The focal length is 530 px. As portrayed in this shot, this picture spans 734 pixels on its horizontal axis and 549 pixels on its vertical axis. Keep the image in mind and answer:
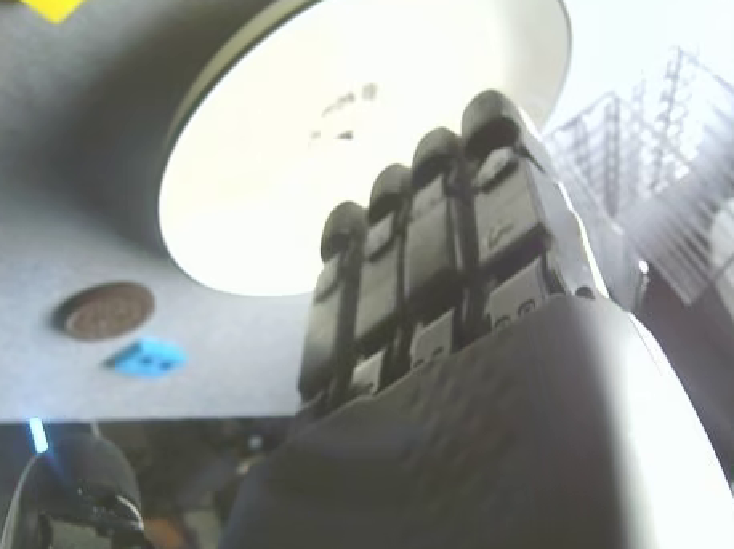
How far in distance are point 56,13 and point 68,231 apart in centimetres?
10.5

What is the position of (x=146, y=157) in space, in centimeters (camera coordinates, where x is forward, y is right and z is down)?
(20.4, -8.4, -4.5)

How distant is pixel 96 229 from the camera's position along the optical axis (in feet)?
0.729

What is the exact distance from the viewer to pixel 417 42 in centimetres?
22.1

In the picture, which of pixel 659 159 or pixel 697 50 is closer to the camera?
pixel 697 50

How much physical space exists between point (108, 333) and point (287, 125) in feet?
0.503

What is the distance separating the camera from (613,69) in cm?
31.9

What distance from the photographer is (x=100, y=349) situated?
0.303m

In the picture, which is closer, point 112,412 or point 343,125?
point 343,125

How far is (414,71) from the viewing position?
9.24 inches

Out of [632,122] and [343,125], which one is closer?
[343,125]

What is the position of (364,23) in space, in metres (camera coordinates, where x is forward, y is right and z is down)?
(0.201, -0.001, -0.092)

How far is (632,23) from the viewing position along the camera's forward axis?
29.0cm

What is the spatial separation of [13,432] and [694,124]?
727 millimetres

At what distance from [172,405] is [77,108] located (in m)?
0.310

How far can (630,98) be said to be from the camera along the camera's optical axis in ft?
1.178

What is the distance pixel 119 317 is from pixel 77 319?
0.021 metres

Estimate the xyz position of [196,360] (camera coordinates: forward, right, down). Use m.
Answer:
(0.378, -0.124, 0.063)

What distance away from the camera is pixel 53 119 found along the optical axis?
173 mm

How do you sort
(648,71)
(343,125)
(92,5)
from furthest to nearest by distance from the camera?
(648,71), (343,125), (92,5)

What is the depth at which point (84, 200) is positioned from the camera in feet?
0.678

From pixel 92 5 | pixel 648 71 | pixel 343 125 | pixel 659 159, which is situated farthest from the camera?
pixel 659 159

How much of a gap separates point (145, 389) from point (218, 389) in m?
0.082
